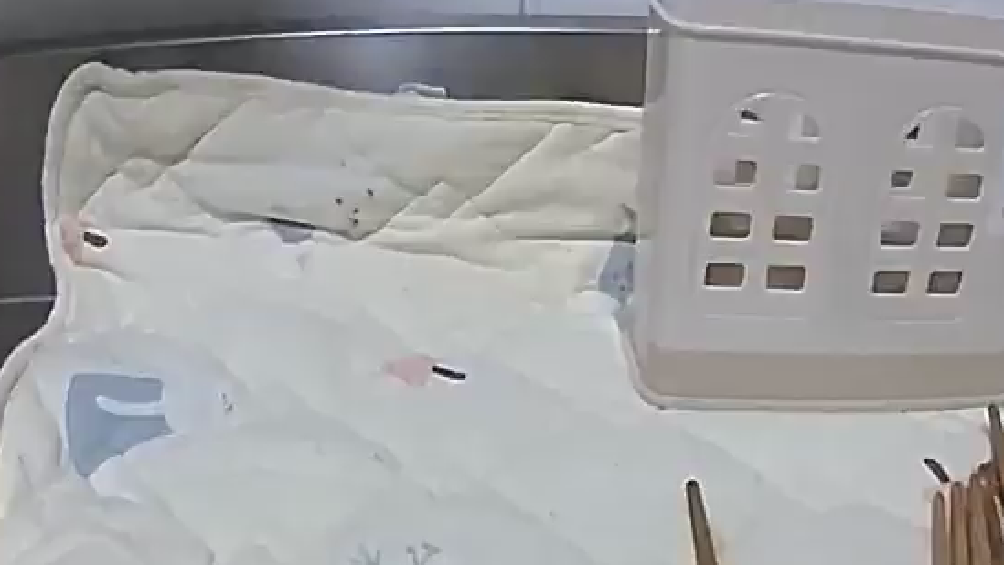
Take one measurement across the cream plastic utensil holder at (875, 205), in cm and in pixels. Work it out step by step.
Physical size ≈ 15.6 cm
Opposite edges: (869, 410), (903, 9)
Apparent size = sqrt((903 - 869)^2 + (410 - 9)^2) = 402 px
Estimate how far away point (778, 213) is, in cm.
38.2
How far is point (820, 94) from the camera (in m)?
0.357
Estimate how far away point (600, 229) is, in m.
0.485
